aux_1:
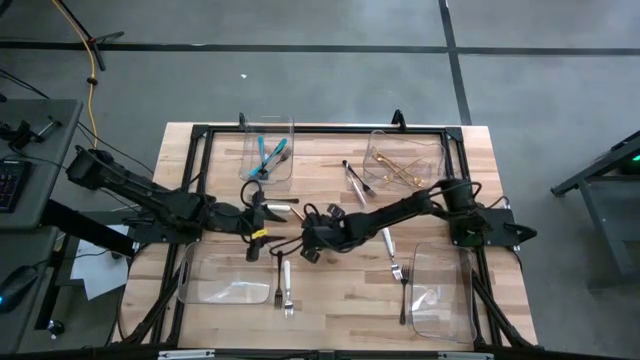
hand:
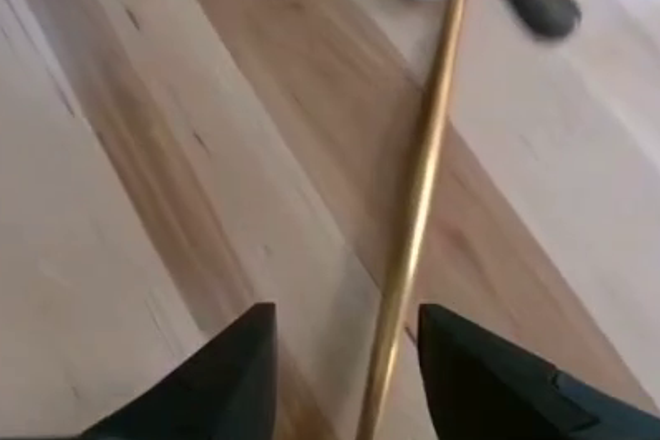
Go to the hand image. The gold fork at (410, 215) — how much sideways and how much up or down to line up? 0.018m to the right and 0.009m up.
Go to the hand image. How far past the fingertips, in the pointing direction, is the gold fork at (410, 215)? 0.041m.
